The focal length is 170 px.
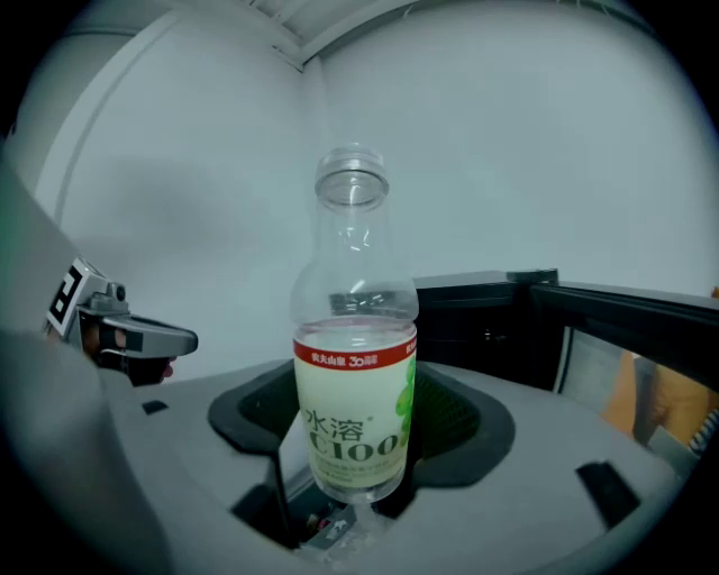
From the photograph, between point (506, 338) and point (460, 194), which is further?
point (460, 194)

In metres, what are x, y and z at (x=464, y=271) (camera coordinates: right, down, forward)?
(0.346, -0.041, 0.515)

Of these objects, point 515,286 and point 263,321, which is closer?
point 515,286

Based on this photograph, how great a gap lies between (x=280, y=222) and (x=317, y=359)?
722 mm

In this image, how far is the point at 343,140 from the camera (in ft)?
2.239

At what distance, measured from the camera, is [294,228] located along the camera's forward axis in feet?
2.322

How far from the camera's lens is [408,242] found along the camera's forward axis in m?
0.601

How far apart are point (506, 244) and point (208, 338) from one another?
37.79 inches

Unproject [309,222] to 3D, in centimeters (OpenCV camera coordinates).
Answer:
(-24.6, -29.1, 77.2)

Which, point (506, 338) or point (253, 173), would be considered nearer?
point (506, 338)

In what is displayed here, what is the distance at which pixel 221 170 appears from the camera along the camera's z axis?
43.3 cm

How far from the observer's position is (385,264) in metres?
0.651

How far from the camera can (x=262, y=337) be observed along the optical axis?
21.35 inches

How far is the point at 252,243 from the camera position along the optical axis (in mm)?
544

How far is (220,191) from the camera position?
44.0cm

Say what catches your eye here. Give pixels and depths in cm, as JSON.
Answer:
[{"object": "bottle", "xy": [354, 388], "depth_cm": 5.8}]

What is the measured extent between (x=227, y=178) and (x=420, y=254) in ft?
2.469

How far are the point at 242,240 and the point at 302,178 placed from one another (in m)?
0.468
